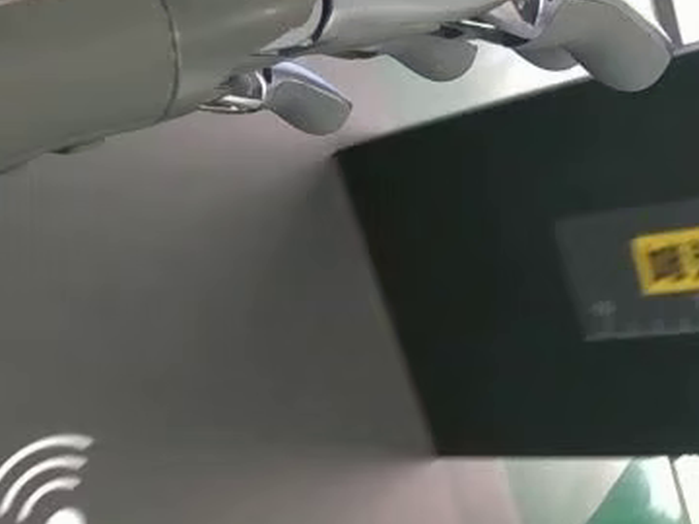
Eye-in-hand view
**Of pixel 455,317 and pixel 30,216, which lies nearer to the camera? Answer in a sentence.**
Pixel 30,216 sits closer.

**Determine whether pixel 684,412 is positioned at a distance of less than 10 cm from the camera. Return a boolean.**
False

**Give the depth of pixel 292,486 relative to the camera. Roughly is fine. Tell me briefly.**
Estimated at 27 cm.

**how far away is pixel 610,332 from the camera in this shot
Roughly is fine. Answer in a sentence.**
Pixel 610,332 sits about 26 cm away.

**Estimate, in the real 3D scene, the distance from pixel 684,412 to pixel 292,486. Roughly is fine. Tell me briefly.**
Roughly 13 cm.

